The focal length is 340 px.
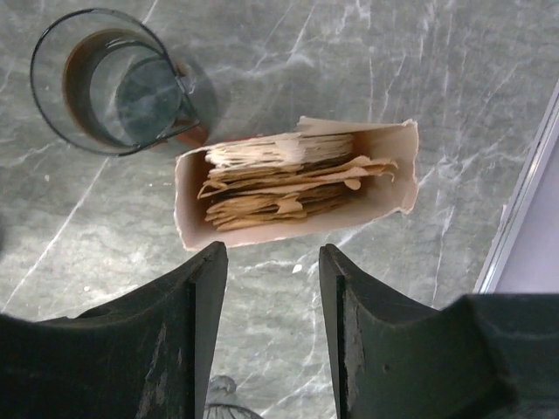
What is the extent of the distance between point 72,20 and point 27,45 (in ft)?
0.52

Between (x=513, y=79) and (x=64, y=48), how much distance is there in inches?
14.52

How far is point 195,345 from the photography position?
0.325 feet

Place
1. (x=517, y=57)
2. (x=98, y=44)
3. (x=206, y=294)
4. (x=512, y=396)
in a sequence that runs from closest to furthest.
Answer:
(x=512, y=396), (x=206, y=294), (x=98, y=44), (x=517, y=57)

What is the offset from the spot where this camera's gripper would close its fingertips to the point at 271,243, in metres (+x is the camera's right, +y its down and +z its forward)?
(-0.011, 0.018, 0.185)

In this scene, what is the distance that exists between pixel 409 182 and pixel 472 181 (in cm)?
17.6

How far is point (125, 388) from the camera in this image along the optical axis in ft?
0.20

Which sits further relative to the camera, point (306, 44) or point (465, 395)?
point (306, 44)

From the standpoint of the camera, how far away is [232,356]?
0.35 m

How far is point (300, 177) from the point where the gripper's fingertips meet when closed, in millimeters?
70

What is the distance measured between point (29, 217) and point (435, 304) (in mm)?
408

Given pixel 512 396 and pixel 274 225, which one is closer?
pixel 512 396

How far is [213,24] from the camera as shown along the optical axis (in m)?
0.29

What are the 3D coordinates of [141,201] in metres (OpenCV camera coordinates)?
(-0.133, -0.005, 0.313)

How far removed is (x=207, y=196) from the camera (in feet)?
0.68

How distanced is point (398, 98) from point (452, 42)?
0.231 ft

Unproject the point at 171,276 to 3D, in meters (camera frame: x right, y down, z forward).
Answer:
(-0.034, 0.021, 0.102)

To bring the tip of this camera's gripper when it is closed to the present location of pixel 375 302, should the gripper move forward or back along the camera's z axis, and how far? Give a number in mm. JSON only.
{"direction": "back", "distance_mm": 68}

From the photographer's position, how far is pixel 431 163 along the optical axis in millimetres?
335

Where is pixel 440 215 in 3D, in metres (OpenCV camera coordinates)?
(0.157, 0.008, 0.348)

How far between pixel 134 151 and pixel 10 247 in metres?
0.22

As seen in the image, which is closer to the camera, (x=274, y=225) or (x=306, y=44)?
(x=274, y=225)

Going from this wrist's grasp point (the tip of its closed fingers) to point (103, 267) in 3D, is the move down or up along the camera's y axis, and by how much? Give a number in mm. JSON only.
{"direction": "down", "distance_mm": 40}

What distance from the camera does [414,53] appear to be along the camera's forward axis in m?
0.31

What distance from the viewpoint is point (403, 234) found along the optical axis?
0.35 metres

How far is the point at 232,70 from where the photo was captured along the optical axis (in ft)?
0.98

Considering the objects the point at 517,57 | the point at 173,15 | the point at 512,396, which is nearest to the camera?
the point at 512,396
